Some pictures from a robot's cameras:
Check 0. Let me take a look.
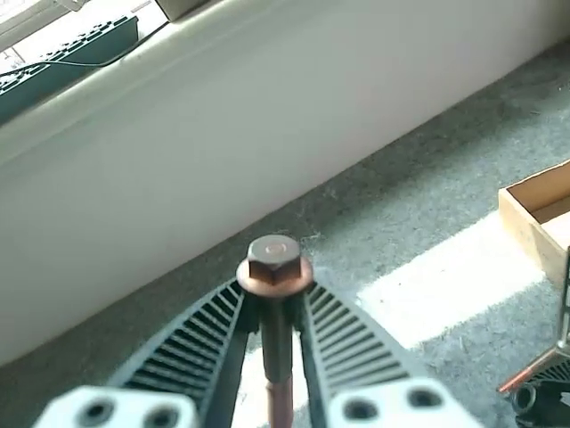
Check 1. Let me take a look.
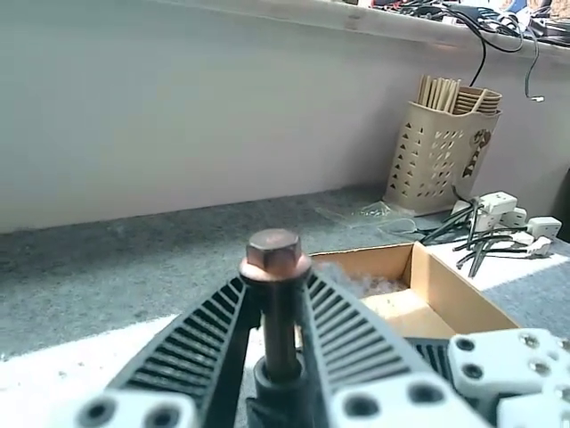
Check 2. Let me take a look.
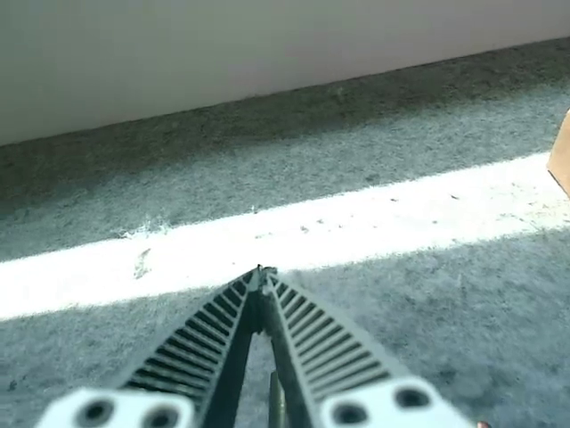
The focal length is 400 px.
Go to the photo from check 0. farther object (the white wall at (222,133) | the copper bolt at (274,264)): white wall
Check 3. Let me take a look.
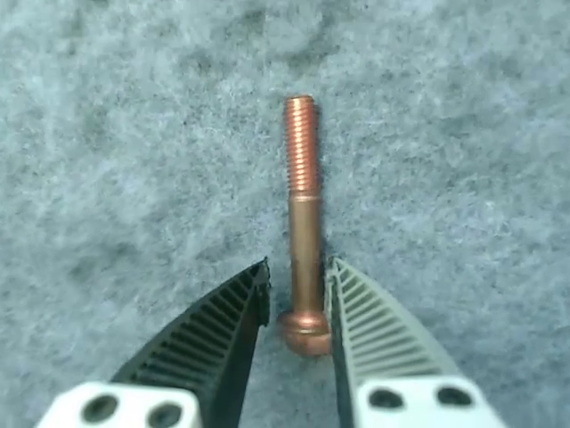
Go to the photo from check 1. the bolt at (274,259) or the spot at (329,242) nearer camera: bolt at (274,259)
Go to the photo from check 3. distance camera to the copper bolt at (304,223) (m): 0.12
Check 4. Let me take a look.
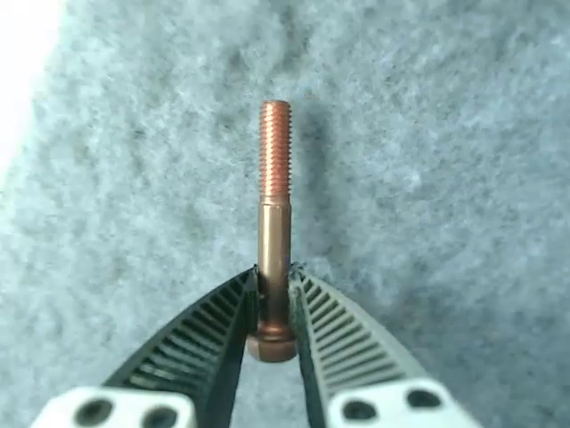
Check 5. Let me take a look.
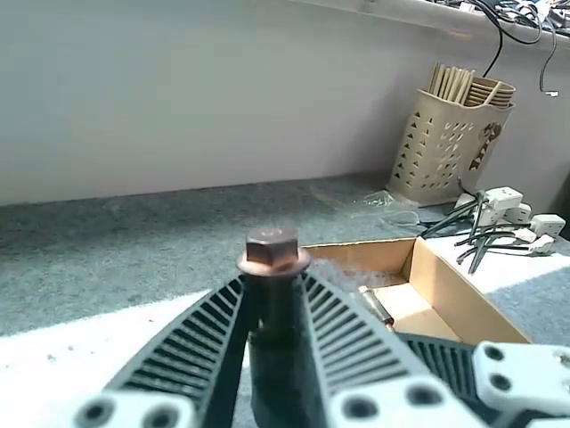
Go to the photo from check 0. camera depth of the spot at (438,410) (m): 0.07
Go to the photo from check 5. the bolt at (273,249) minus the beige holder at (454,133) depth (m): -0.47
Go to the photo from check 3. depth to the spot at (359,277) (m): 0.11
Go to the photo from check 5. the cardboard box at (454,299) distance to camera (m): 0.37
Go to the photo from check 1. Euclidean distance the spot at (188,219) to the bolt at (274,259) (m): 0.40
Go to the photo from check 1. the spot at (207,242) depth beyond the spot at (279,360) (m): 0.34
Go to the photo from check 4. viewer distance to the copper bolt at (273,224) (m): 0.12
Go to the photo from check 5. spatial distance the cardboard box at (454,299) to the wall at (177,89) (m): 0.36
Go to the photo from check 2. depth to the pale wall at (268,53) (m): 0.42
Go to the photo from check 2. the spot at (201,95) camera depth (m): 0.44
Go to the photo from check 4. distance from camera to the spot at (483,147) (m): 0.11
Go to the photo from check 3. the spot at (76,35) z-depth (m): 0.12
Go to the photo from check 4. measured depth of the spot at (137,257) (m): 0.15
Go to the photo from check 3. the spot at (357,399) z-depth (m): 0.07
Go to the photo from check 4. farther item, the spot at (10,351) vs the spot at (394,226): spot at (10,351)
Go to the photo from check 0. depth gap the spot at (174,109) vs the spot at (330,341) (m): 0.35
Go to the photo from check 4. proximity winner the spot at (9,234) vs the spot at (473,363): spot at (473,363)
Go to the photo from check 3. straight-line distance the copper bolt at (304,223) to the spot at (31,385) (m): 0.10
